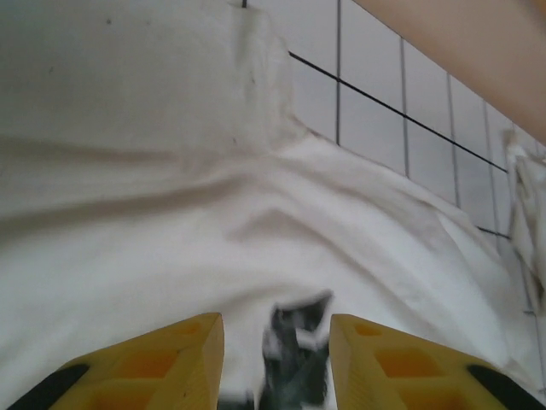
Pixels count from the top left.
Question: does the tool need to go right to center on the white cloth at (169, 194)
(yes/no)
Answer: No.

Question: How far forward is the white cloth at (169, 194), measured from the fingertips along where the gripper points?
Answer: ~11.0 cm.

